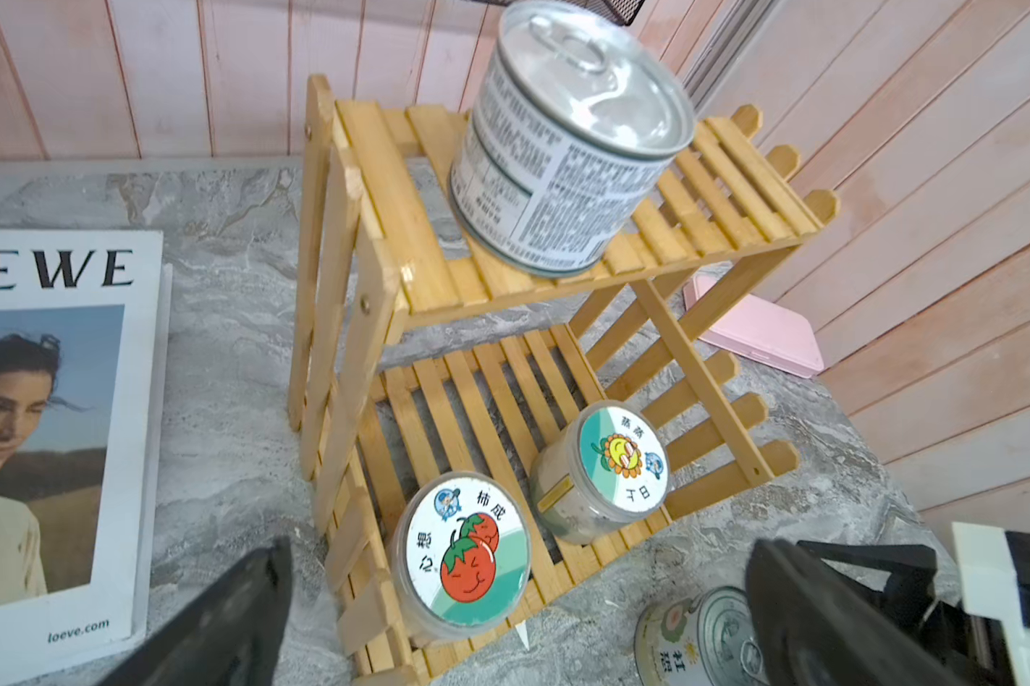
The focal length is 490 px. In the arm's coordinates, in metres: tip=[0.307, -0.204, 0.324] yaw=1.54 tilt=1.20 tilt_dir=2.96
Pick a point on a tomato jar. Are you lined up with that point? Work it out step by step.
Tomato jar: at (461, 543)
Where the gripper would land if lowered straight down: (353, 674)
Gap right in the picture ≈ 0.040 m
Gap up in the picture ≈ 0.053 m
Picture right, in the arm's axes = (cos(yaw), sin(yaw)) = (cos(1.54), sin(1.54)) = (0.031, 1.000)
Picture up, in the arm's axes = (-sin(yaw), cos(yaw)) = (-1.000, 0.031)
Move = gap right * picture right + gap up * picture up = 0.040 * (0.031, 1.000) + 0.053 * (-1.000, 0.031) = (-0.052, 0.042) m
New position = tip + move = (0.307, -0.204) + (-0.052, 0.042) = (0.255, -0.162) m
Length of the move = sqrt((-0.052)^2 + 0.042^2) = 0.067 m
Lined up (within 0.02 m)? 0.067 >= 0.02, so no
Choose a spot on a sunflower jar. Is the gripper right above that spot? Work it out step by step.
Sunflower jar: at (601, 477)
Where the gripper would land if lowered straight down: (353, 674)
Gap right in the picture ≈ 0.140 m
Gap up in the picture ≈ 0.101 m
Picture right, in the arm's axes = (cos(yaw), sin(yaw)) = (cos(1.54), sin(1.54)) = (0.031, 1.000)
Picture up, in the arm's axes = (-sin(yaw), cos(yaw)) = (-1.000, 0.031)
Move = gap right * picture right + gap up * picture up = 0.140 * (0.031, 1.000) + 0.101 * (-1.000, 0.031) = (-0.097, 0.143) m
New position = tip + move = (0.307, -0.204) + (-0.097, 0.143) = (0.210, -0.061) m
Length of the move = sqrt((-0.097)^2 + 0.143^2) = 0.173 m
Lined up (within 0.02 m)? 0.173 >= 0.02, so no
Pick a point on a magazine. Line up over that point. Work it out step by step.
Magazine: at (3, 333)
Where the gripper would land if lowered straight down: (353, 674)
Gap right in the picture ≈ -0.259 m
Gap up in the picture ≈ 0.160 m
Picture right, in the arm's axes = (cos(yaw), sin(yaw)) = (cos(1.54), sin(1.54)) = (0.031, 1.000)
Picture up, in the arm's axes = (-sin(yaw), cos(yaw)) = (-1.000, 0.031)
Move = gap right * picture right + gap up * picture up = -0.259 * (0.031, 1.000) + 0.160 * (-1.000, 0.031) = (-0.168, -0.254) m
New position = tip + move = (0.307, -0.204) + (-0.168, -0.254) = (0.139, -0.458) m
Length of the move = sqrt((-0.168)^2 + (-0.254)^2) = 0.305 m
Lined up to begin with (within 0.02 m)? 0.305 >= 0.02, so no
